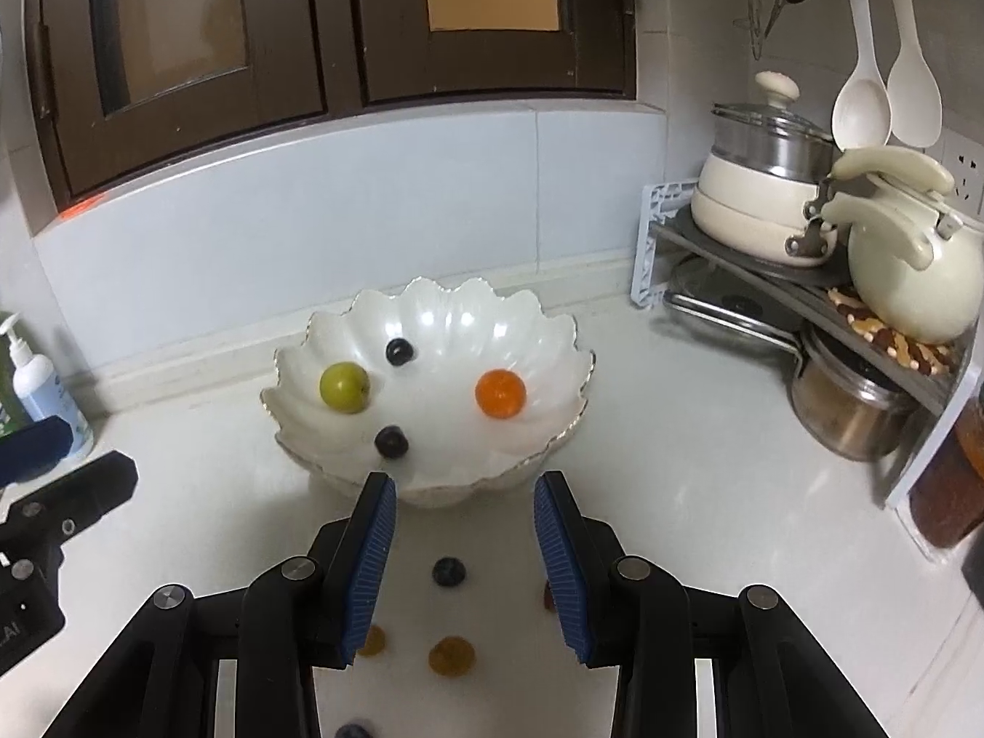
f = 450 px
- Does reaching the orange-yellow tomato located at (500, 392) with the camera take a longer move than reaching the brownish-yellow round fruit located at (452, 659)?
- Yes
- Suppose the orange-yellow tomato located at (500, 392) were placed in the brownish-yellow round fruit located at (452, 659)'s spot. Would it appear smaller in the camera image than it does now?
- No
